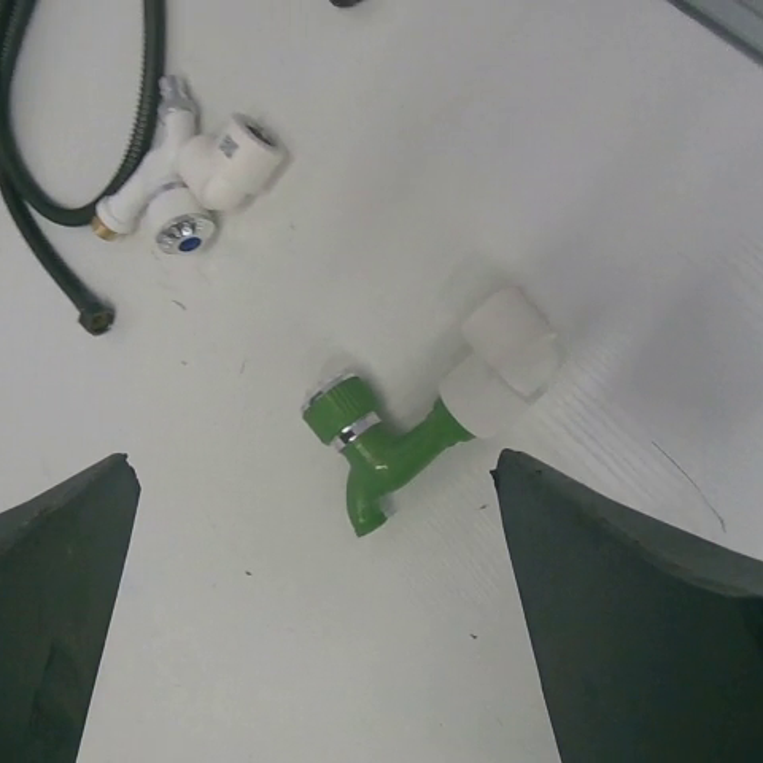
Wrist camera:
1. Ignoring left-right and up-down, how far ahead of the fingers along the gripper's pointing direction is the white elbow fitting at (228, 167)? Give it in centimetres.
About 23.8 cm.
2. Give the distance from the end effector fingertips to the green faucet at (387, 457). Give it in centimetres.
About 18.2 cm.
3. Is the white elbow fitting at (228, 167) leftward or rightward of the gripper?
Left.
